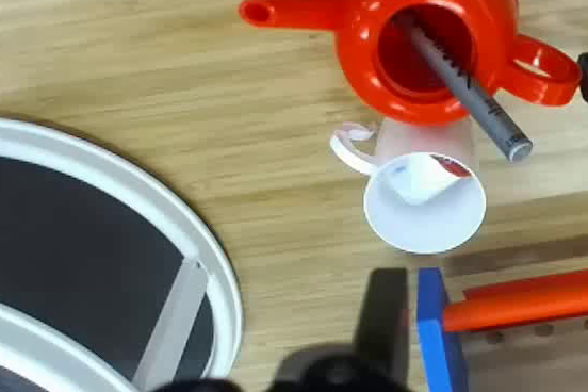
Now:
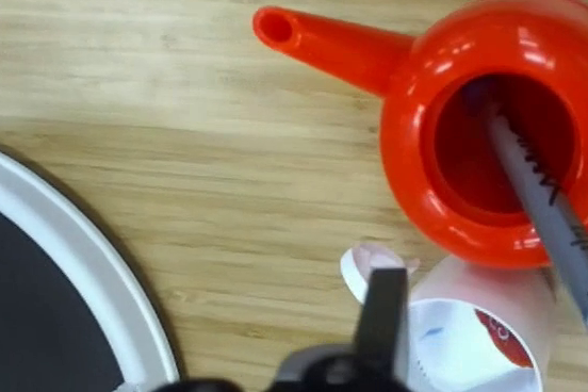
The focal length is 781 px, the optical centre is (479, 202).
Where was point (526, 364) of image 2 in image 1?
[467, 175]
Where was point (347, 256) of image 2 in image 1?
[333, 138]
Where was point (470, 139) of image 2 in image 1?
[399, 45]
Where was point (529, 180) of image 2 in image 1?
[450, 74]
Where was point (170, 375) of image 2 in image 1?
[212, 244]
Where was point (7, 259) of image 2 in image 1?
[56, 196]
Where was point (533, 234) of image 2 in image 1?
[457, 103]
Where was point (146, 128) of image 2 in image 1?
[132, 74]
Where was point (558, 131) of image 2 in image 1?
[457, 31]
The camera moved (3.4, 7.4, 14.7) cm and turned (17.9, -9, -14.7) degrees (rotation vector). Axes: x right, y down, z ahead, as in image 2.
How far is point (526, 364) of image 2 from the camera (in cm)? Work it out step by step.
In image 1: (467, 175)
Lens distortion: small
Corrected for the turn = (467, 175) rotated by (-17.9, 9, 14.7) degrees = (567, 438)
Parallax in y = 438 - 364 = 74 px
Pixels from centre = 438 - 202 = 236 px
Depth = (focal length × move down - pixels from centre × move ahead) / parallax = (781 × 7.4 - 236 × 14.7) / 74 = (5779.4 - 3469.2) / 74 = 2310.2 / 74 = 31.2 cm
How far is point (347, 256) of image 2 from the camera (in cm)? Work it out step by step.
In image 1: (333, 138)
Lens distortion: small
Corrected for the turn = (333, 138) rotated by (-17.9, 9, 14.7) degrees = (445, 362)
Parallax in y = 362 - 256 = 106 px
Pixels from centre = 362 - 202 = 160 px
Depth = (focal length × move down - pixels from centre × move ahead) / parallax = (781 × 7.4 - 160 × 14.7) / 106 = (5779.4 - 2352) / 106 = 3427.4 / 106 = 32.3 cm
